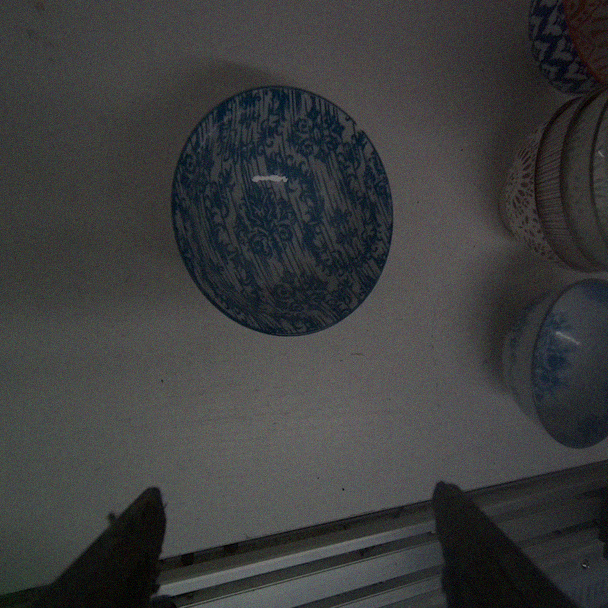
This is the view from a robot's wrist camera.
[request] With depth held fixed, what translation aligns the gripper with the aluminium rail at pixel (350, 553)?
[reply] Slide 0.035 meters to the right and 0.192 meters down.
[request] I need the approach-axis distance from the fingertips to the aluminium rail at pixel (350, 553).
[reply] About 0.096 meters.
